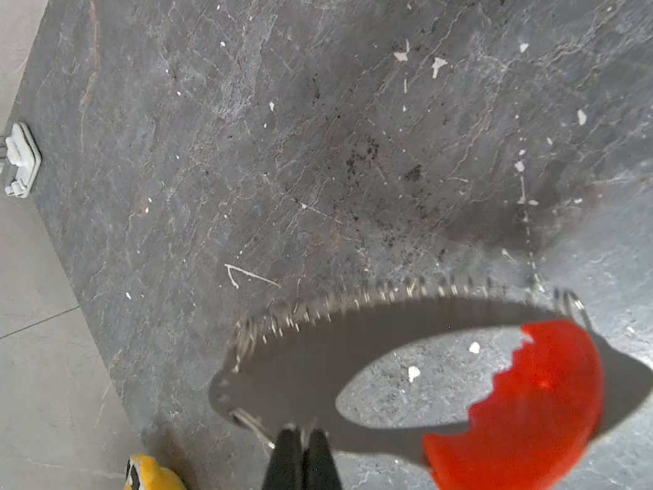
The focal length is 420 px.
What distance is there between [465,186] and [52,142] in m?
0.549

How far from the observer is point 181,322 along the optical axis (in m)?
0.474

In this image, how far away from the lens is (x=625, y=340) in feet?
0.776

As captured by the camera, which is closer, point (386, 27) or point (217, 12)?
point (386, 27)

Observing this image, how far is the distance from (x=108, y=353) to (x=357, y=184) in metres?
0.486

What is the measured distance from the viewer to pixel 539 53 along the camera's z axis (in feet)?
0.720

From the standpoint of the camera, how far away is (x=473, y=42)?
9.25 inches

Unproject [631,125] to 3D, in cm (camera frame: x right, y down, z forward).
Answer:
(14.7, -5.5, 20.8)

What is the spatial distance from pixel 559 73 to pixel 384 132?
0.339 ft

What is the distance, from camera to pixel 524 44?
222 millimetres

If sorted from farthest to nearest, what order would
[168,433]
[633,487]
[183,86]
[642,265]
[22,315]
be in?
1. [22,315]
2. [168,433]
3. [183,86]
4. [633,487]
5. [642,265]

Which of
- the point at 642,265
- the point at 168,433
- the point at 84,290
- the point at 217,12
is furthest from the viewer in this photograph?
the point at 84,290

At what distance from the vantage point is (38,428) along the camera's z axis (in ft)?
1.992

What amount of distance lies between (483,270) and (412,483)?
0.178 m

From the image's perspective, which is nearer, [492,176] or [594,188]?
[594,188]

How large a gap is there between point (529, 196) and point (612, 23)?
0.087 metres

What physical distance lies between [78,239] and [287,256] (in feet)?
1.235

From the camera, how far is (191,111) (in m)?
0.378

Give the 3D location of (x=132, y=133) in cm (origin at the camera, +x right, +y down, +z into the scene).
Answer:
(-21.1, -11.4, 43.9)

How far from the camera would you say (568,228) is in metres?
0.235

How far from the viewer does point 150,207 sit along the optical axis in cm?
45.2

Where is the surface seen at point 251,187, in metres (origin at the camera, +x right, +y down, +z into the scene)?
(-0.066, -0.047, 0.359)

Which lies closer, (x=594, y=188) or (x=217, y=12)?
(x=594, y=188)
